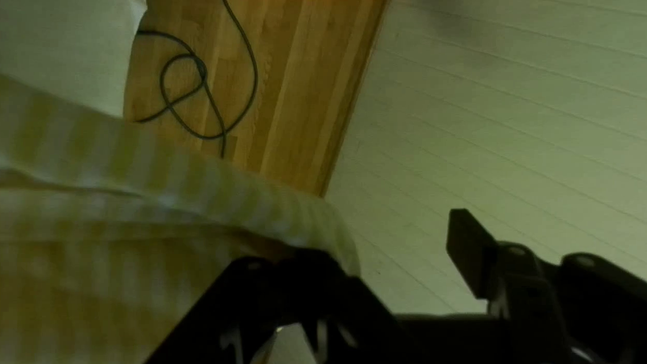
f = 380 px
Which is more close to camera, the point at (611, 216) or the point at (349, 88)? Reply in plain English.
Going with the point at (611, 216).
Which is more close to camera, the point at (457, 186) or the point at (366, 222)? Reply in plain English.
Going with the point at (457, 186).
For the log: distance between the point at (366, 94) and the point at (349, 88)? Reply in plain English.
Around 0.07m, point to point.
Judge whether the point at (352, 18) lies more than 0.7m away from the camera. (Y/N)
Y
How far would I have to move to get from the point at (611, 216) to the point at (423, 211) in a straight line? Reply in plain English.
It comes to 0.51m.
